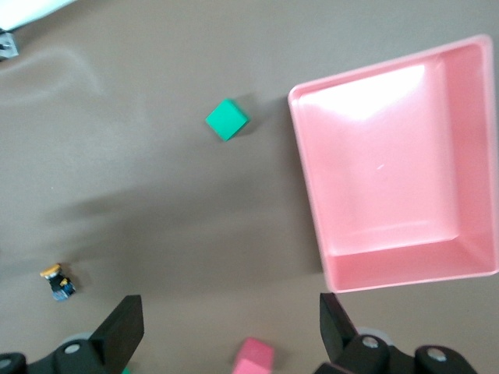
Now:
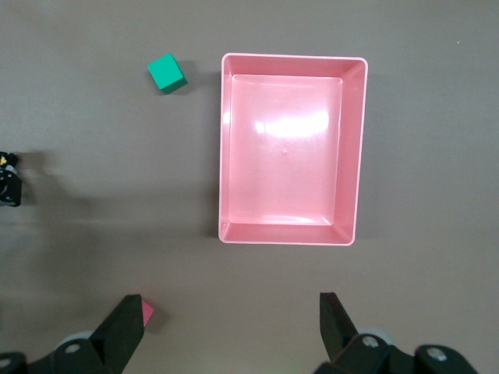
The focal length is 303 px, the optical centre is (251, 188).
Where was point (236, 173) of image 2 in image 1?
[329, 203]
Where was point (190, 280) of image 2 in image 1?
[303, 318]
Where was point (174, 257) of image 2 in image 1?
[281, 299]
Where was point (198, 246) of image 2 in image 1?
[304, 285]
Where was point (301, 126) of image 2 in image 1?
[396, 134]
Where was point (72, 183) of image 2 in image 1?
[165, 247]
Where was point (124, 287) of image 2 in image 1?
[239, 332]
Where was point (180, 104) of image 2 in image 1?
[250, 145]
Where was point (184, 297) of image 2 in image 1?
[300, 334]
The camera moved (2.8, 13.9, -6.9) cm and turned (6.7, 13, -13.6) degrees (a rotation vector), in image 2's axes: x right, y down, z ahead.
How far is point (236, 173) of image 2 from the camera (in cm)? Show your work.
Same point in image 1: (329, 203)
Lens distortion: small
Corrected for the turn = (329, 203) rotated by (-6.7, -13, 13.6) degrees = (250, 247)
Parallax in y = 247 - 173 = 74 px
Pixels from centre = 247 - 188 = 59 px
Depth = (focal length · move down - pixels from centre · move ahead) / parallax = (303 · 13.9 - 59 · (-6.9)) / 74 = (4211.7 - (-407.1)) / 74 = 4618.8 / 74 = 62.4 cm
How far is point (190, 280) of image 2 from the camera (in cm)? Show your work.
Same point in image 1: (303, 318)
Lens distortion: small
Corrected for the turn = (303, 318) rotated by (-6.7, -13, 13.6) degrees = (197, 363)
Parallax in y = 363 - 280 = 83 px
Pixels from centre = 363 - 188 = 175 px
Depth = (focal length · move down - pixels from centre · move ahead) / parallax = (303 · 13.9 - 175 · (-6.9)) / 83 = (4211.7 - (-1207.5)) / 83 = 5419.2 / 83 = 65.3 cm
